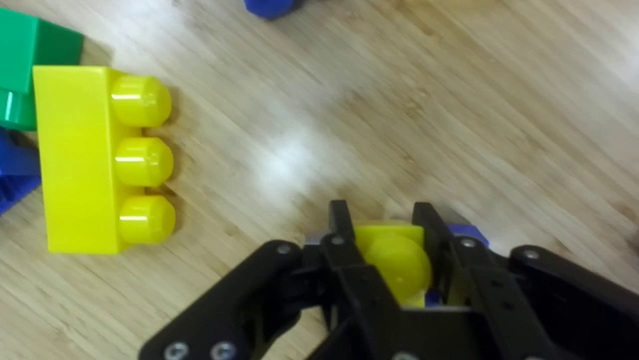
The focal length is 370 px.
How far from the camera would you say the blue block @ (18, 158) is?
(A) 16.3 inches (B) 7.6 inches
B
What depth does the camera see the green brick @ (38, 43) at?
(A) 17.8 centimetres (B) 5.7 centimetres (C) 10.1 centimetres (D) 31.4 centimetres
A
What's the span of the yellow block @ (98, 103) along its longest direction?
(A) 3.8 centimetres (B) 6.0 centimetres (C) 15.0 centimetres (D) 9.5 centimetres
D
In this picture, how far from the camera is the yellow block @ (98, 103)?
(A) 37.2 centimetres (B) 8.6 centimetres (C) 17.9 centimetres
C
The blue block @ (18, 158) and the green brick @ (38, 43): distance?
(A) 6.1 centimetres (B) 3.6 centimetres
A
